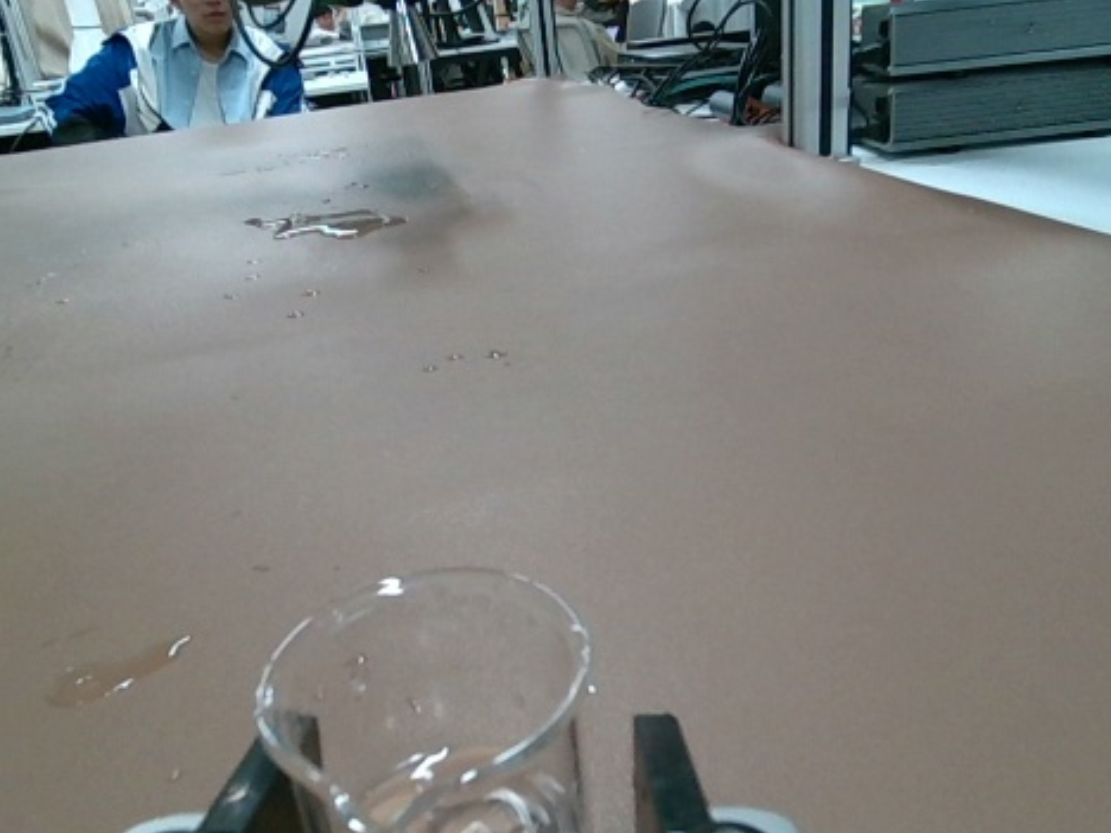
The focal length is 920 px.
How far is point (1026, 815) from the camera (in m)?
0.169
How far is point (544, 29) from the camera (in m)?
1.743
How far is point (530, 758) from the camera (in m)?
0.144
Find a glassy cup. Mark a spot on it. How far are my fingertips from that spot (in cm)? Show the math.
Where the fingertips would meet: at (474, 751), depth ≈ 16.4 cm
Glassy cup: at (416, 708), depth ≈ 16.1 cm
Forward = object depth − fingertip depth = 16.1 − 16.4 = -0.3 cm
Right of the fingertips ≈ -1.0 cm
Down from the fingertips ≈ -0.9 cm
Total distance = √(forward² + right² + down²) = √((-0.3)² + (-1.0)² + (-0.9)²) = 1.4 cm
